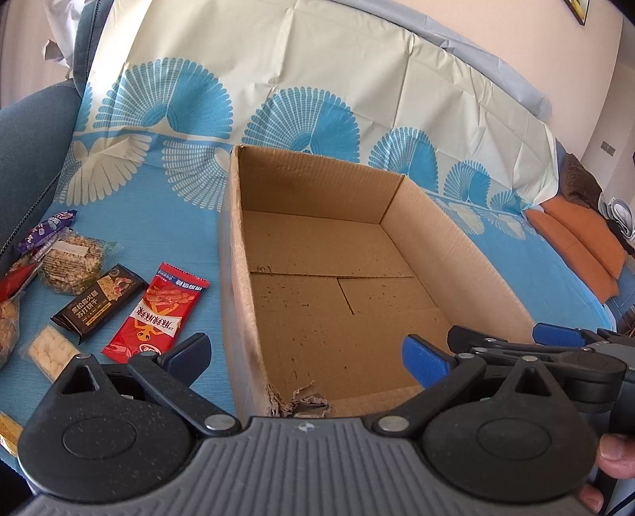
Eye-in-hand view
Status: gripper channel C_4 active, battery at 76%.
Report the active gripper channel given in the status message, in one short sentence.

The active gripper channel is C_4.

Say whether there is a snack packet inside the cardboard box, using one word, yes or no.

No

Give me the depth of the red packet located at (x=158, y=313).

0.277m.

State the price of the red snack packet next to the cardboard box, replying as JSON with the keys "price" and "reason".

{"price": null, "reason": "The price can't be told from the photo."}

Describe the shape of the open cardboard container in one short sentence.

It is a rectangular box with an open top.

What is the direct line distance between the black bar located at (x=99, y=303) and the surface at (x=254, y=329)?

0.207m.

